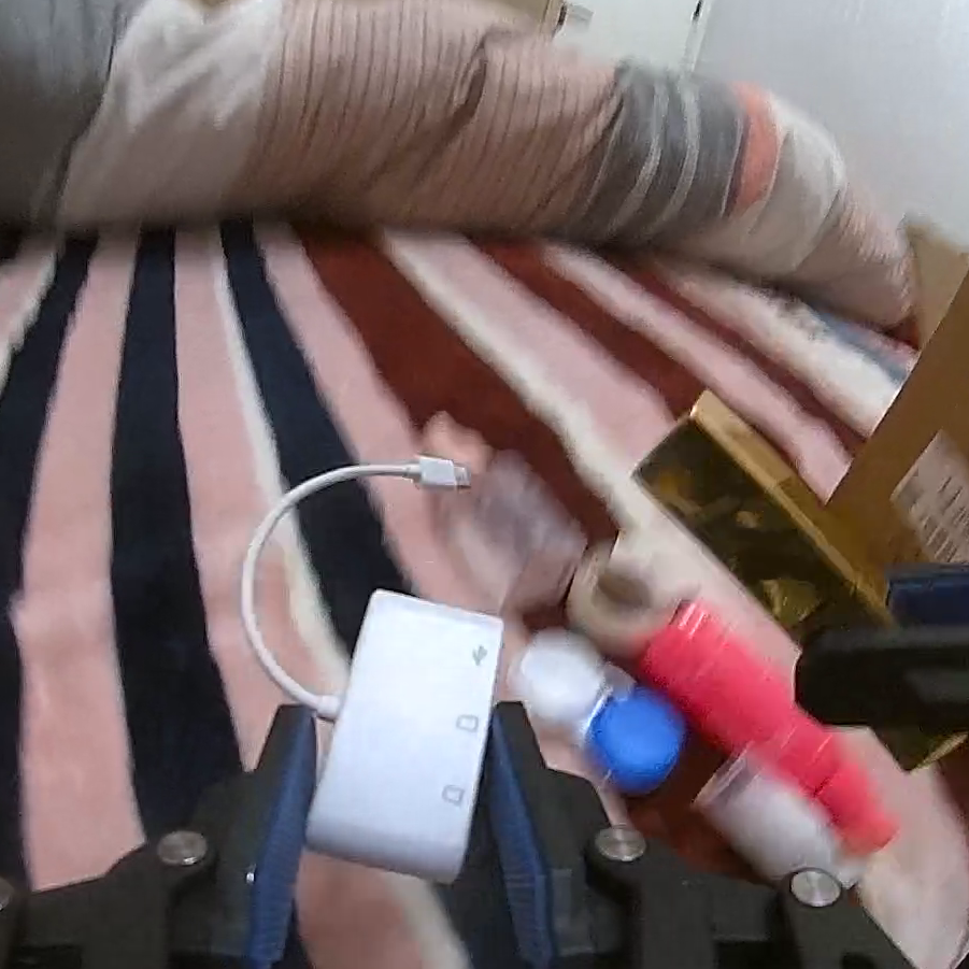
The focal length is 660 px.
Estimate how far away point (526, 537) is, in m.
0.234
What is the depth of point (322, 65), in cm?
39.4
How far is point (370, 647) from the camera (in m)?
0.125
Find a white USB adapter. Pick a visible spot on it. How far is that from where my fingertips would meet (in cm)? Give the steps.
Where the fingertips would meet: at (398, 722), depth ≈ 13.1 cm
White USB adapter: at (399, 781), depth ≈ 10.7 cm
Ahead = object depth - fingertip depth = 10.7 - 13.1 = -2.4 cm
Right of the fingertips ≈ 0.0 cm
Down from the fingertips ≈ 0.4 cm
Total distance = √(ahead² + right² + down²) = √((-2.4)² + 0.0² + 0.4²) = 2.4 cm
